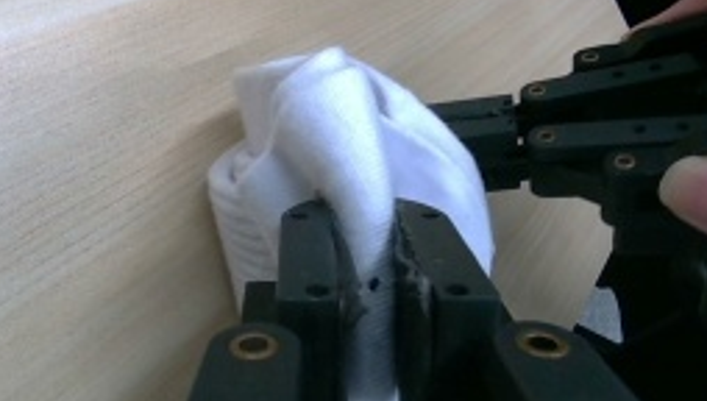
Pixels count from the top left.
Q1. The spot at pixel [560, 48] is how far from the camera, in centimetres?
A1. Roughly 34.5 cm

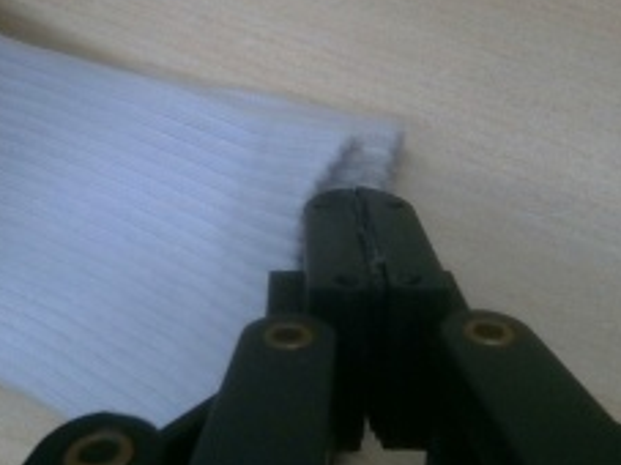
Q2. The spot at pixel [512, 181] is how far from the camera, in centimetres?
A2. Roughly 12.3 cm

